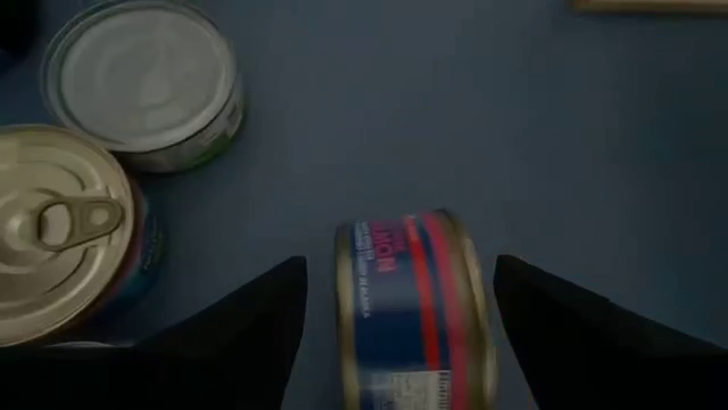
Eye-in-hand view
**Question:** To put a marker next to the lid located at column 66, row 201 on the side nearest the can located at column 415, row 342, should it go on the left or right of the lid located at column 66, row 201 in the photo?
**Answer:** Right.

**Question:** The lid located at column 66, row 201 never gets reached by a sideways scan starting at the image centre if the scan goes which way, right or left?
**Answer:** Right.

